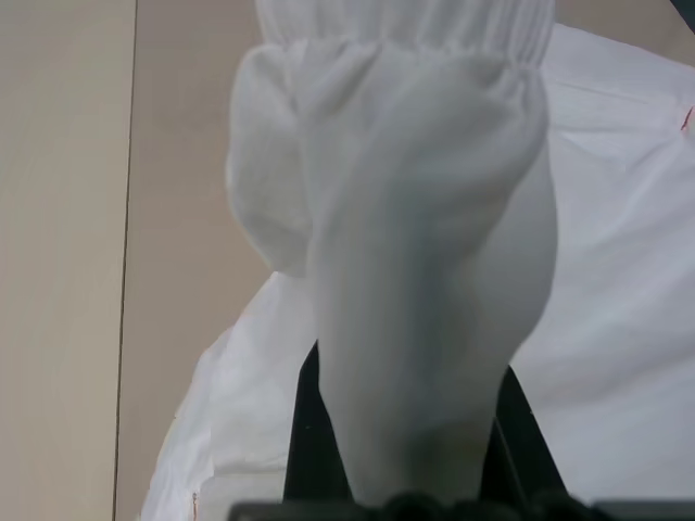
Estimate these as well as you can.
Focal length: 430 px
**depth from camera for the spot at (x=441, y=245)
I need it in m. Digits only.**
0.082

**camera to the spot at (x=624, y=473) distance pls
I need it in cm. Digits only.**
17.0

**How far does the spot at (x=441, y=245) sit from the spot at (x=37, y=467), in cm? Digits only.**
26.5

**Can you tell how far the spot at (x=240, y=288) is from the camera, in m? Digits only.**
0.243

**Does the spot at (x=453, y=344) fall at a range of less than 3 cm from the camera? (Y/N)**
N.

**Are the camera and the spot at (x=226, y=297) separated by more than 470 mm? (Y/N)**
N.

